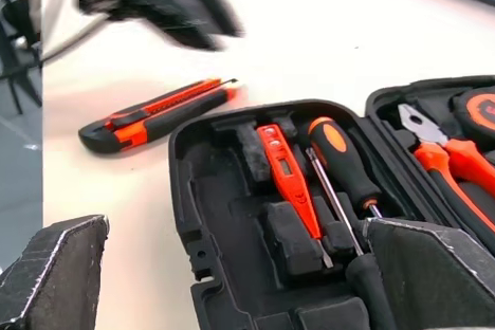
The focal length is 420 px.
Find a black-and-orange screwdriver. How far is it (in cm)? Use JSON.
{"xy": [343, 171], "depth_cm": 26.4}
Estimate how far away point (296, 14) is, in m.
0.475
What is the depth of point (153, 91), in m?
0.374
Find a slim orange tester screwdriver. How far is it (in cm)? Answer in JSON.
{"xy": [290, 176], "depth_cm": 26.5}
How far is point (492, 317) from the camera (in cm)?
6.1
